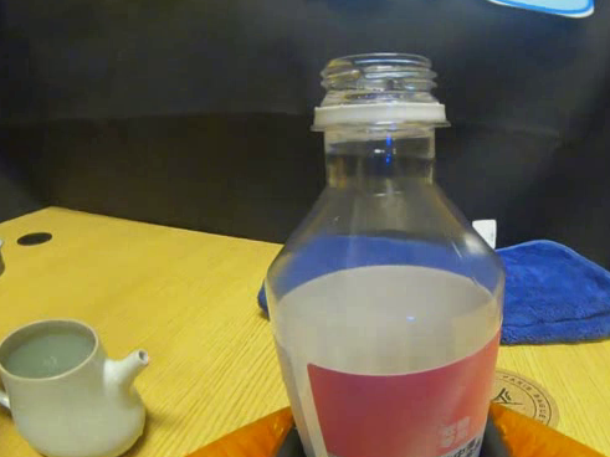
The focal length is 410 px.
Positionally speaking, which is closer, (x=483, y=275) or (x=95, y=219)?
(x=483, y=275)

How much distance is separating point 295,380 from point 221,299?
274 mm

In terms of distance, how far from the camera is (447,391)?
3.13 inches

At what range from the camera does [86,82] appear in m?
0.501

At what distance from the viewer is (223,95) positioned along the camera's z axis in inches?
17.95

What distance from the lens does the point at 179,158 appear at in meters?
0.498

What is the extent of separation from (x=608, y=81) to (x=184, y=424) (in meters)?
0.557

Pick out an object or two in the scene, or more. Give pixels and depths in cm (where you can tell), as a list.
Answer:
- black cloth wall (188, 91): 46.5 cm
- single upright water bottle (386, 327)
- folded blue cloth (560, 289): 30.2 cm

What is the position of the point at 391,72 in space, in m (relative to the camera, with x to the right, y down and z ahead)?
(0.019, -0.043, 0.086)

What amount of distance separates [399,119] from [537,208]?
0.403m

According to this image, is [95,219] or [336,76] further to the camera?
[95,219]

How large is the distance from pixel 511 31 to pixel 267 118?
1.014 ft

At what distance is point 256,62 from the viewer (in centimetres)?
43.4

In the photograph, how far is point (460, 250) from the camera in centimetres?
8.5

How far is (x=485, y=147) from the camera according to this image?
1.308 ft

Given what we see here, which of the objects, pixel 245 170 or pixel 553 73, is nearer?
pixel 553 73

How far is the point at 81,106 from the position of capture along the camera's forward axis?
0.517m

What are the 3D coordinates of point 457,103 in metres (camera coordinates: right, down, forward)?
(0.164, -0.160, 0.392)
